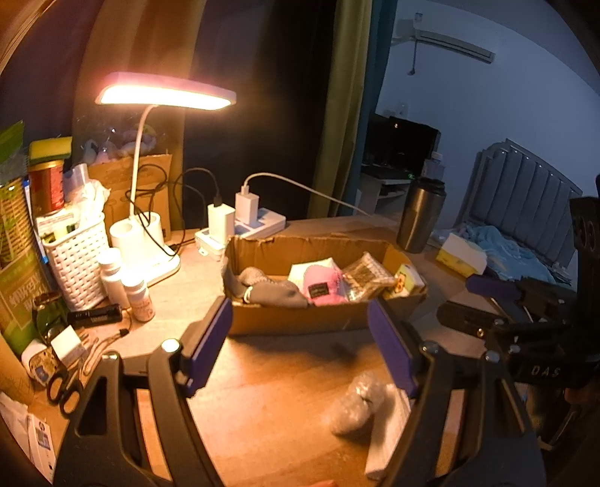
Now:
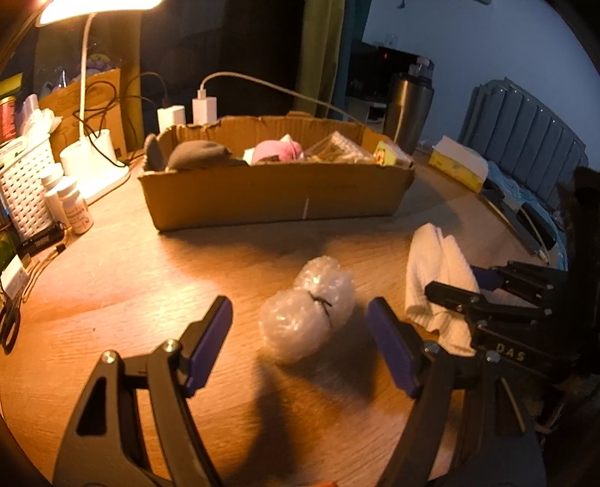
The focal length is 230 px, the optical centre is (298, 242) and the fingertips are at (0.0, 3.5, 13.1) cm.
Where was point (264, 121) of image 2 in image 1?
[311, 241]
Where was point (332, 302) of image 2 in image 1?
[373, 401]
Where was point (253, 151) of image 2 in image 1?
[303, 272]
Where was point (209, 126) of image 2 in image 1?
[263, 241]
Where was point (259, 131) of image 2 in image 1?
[305, 249]
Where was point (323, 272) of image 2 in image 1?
[369, 384]
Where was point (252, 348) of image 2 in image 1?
[315, 425]
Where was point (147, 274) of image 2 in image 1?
[225, 373]
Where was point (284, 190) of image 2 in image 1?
[335, 316]
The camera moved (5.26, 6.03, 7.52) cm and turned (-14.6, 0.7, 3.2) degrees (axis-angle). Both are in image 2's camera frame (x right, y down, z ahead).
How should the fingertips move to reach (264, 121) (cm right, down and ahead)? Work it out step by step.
In image 1: (311, 241)
Lens distortion: too large to triangulate
Depth by eye ≈ 25.1 cm
Right of the camera ≈ -4.1 cm
Down from the camera ≈ -14.8 cm
From the fingertips = (right, down, depth) - fingertips = (-4.1, -14.8, 25.1) - (0.0, 3.5, 13.1) = (-4.1, -18.3, 12.0) cm
Between the fingers? no
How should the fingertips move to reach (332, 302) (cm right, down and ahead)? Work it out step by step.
In image 1: (373, 401)
Lens distortion: too large to triangulate
Depth by eye ≈ 12.0 cm
Right of the camera = (x - centre x) * depth / focal length = (332 - 298) * 12.0 / 230 = 1.8 cm
Down from the camera = (y - centre y) * depth / focal length = (302 - 242) * 12.0 / 230 = 3.1 cm
From the fingertips = (right, down, depth) - fingertips = (1.8, 3.1, 12.0) - (0.0, 3.5, 13.1) = (1.8, -0.4, -1.1) cm
Between the fingers? yes
